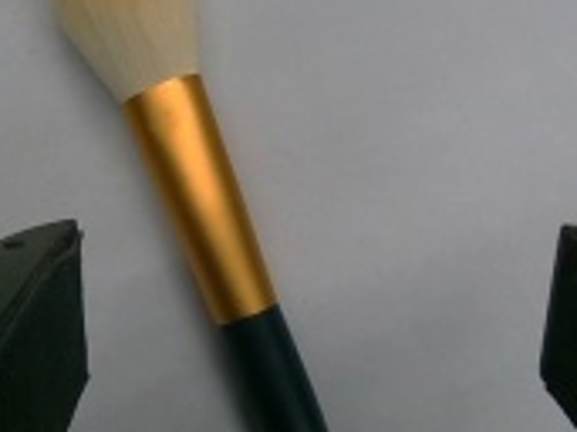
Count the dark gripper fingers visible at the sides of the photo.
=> Two gripper fingers.
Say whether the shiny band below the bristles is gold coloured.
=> Yes, the shiny band is gold coloured.
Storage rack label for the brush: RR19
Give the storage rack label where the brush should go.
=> The brush should go to the storage rack labelled RR19.
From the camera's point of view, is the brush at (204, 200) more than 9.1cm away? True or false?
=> True.
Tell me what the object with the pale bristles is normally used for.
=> It is a brush, normally used for applying something such as powder or paint.
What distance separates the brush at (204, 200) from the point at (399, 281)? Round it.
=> 5cm.
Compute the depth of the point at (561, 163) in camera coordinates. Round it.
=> 17cm.
